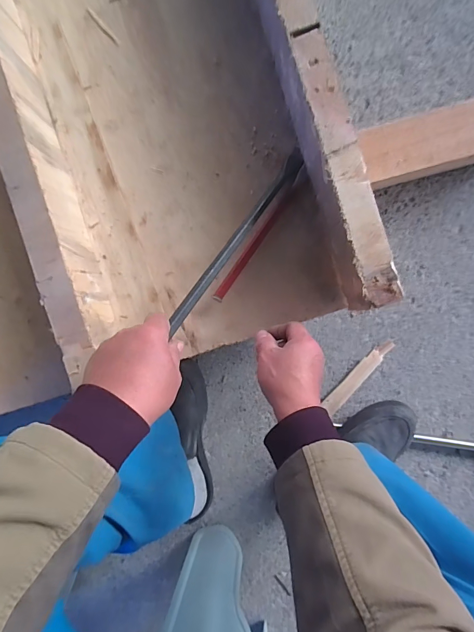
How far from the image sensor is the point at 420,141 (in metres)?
0.51

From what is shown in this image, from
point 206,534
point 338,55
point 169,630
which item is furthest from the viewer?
point 206,534

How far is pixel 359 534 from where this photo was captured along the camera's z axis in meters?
0.29

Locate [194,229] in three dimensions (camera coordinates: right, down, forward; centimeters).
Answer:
(-6.1, -12.4, 51.8)

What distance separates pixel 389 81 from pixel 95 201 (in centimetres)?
49.8

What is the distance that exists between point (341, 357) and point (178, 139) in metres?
0.44

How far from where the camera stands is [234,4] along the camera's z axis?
51.1cm

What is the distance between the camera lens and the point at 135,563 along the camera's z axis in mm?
670

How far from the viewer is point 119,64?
20.65 inches

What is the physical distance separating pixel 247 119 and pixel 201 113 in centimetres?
6.7

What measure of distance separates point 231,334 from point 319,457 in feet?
0.77

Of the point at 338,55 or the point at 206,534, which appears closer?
the point at 338,55

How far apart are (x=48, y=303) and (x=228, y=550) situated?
50.4 centimetres

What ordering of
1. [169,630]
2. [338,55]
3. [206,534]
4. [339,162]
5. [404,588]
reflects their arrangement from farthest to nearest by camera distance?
[206,534] > [338,55] > [169,630] > [339,162] > [404,588]

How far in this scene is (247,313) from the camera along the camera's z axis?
533 mm

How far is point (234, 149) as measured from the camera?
518 millimetres

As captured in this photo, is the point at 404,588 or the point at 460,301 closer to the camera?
the point at 404,588

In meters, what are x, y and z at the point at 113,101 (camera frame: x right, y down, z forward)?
(-0.180, -0.312, 0.525)

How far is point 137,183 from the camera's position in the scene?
52.2 centimetres

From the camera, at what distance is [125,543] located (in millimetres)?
451

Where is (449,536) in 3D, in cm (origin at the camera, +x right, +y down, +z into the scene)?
(23.6, 24.5, 40.1)

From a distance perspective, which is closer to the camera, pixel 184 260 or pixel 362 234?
pixel 362 234

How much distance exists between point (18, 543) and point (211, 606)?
1.356 feet
